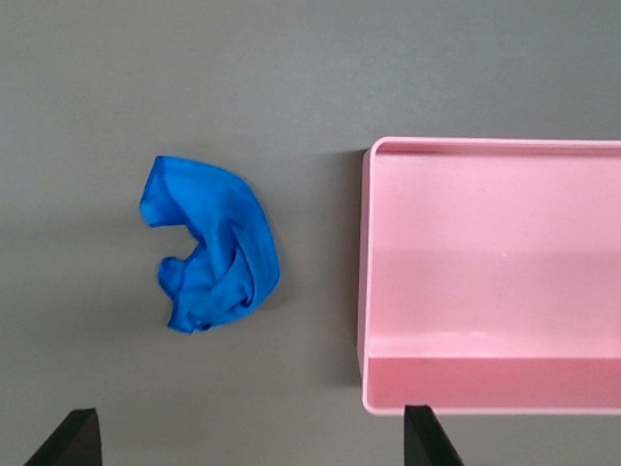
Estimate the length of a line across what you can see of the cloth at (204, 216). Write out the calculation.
Physical size ≈ 16.5 cm
Edges: (190, 160), (231, 322)
Size in the image = √((231 - 190)² + (322 - 160)²) = 167 px
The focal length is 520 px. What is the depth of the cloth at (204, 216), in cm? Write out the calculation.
Distance = focal length · physical size / size in the image = 520 · 16.5 / 167 = 51.4 cm
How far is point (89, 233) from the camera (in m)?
0.530
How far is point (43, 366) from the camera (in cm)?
55.4
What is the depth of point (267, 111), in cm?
50.8
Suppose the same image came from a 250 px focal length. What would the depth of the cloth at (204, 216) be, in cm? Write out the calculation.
Distance = focal length · physical size / size in the image = 250 · 16.5 / 167 = 24.7 cm
